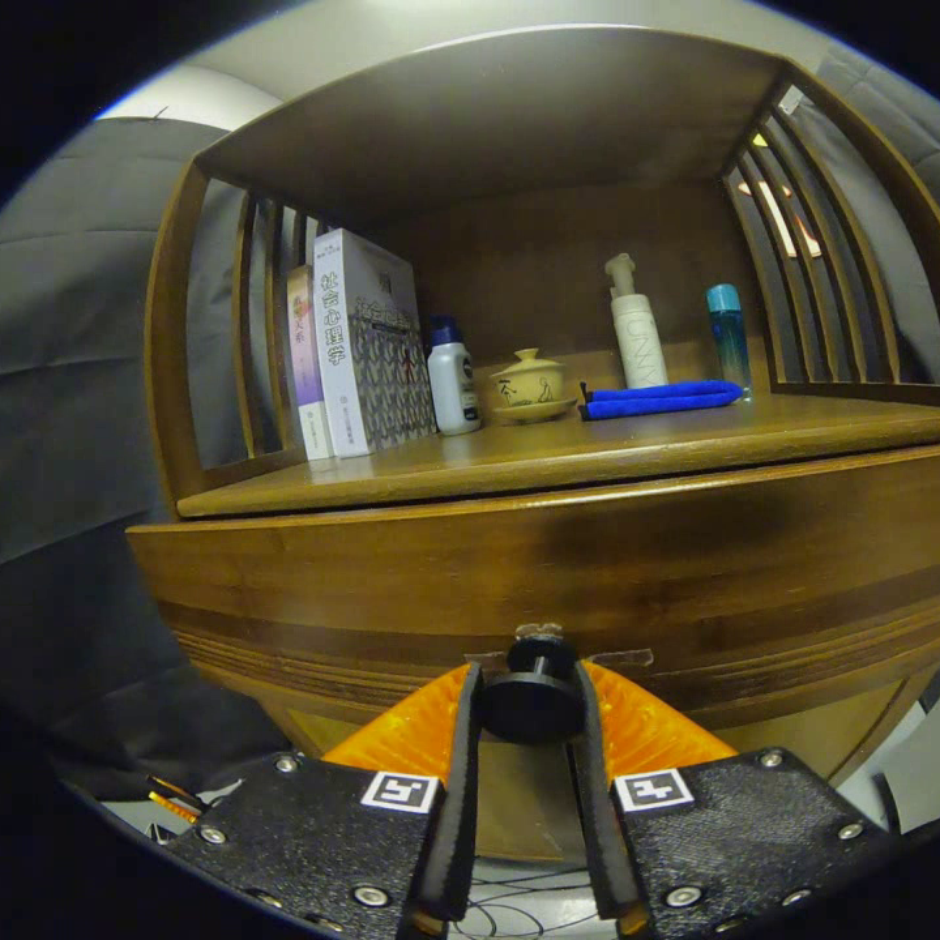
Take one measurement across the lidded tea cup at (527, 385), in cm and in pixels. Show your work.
True size ≈ 7.0 cm
Edge pixels: (494, 388), (564, 383)
Size in pixels = sqrt((564 - 494)^2 + (388 - 383)^2) = 70 px
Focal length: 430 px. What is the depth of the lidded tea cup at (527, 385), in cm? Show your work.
Depth = focal length * true size / size in pixels = 430 * 7.0 / 70 = 43.0 cm
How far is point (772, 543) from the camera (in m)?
0.141
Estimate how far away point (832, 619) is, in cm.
14.1
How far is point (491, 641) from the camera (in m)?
0.166
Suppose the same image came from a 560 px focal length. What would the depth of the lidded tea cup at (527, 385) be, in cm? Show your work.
Depth = focal length * true size / size in pixels = 560 * 7.0 / 70 = 56.0 cm
